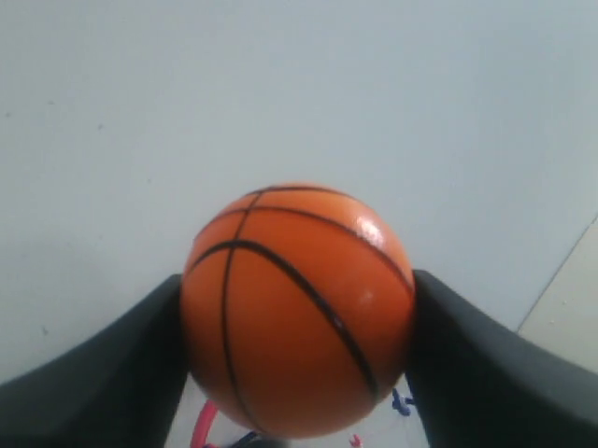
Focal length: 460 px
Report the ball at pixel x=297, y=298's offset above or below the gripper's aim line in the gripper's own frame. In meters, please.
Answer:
0.015 meters up
